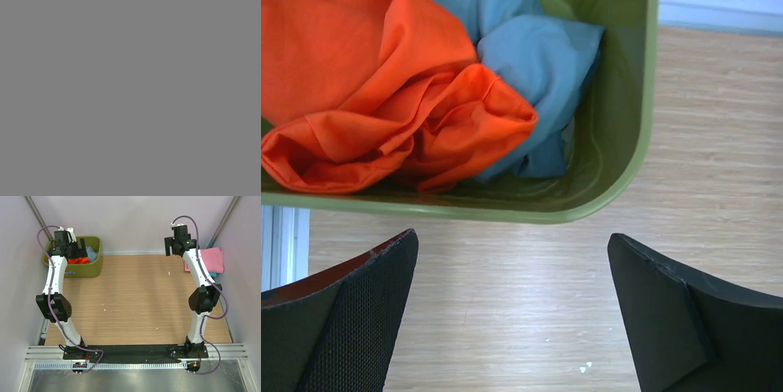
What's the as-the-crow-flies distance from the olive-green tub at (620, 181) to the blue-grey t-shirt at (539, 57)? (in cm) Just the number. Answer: 13.6
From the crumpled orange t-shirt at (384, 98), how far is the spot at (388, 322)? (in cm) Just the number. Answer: 20.3
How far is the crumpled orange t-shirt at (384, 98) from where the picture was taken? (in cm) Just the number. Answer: 26.0
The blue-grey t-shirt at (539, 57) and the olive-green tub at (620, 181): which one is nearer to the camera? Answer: olive-green tub
